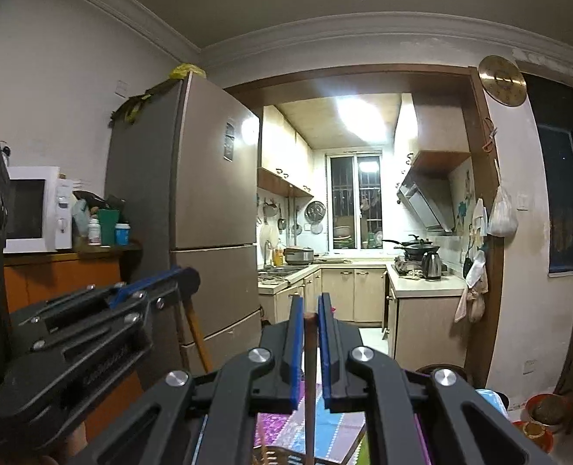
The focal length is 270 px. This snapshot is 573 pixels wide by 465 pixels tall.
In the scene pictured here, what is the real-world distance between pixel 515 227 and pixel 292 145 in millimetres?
2264

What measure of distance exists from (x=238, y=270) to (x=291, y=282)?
933 mm

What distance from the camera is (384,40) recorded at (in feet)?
4.11

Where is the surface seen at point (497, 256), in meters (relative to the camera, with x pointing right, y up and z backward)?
(1.104, -0.120, -1.078)

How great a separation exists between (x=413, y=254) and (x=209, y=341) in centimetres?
174.2

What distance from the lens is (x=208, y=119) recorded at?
994mm

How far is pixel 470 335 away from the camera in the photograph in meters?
1.31

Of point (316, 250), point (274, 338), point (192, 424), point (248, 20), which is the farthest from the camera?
point (316, 250)

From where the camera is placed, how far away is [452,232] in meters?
1.92

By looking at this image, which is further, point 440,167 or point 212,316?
point 440,167

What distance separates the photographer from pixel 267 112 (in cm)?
209.7

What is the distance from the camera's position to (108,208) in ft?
2.86

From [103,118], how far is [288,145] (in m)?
1.87

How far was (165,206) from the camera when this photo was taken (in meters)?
0.90

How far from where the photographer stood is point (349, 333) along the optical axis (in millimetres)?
92

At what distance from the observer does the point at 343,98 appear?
6.979 feet

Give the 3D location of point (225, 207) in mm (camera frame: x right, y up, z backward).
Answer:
(-263, 106, -1135)

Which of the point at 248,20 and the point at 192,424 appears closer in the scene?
the point at 192,424

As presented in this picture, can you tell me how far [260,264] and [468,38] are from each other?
2.70 m

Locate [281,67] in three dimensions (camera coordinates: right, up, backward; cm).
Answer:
(-5.8, 105.5, -147.1)

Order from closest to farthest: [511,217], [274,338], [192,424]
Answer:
[192,424] → [274,338] → [511,217]

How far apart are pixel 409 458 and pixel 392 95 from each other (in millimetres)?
2475

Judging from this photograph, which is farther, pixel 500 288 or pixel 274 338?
pixel 500 288
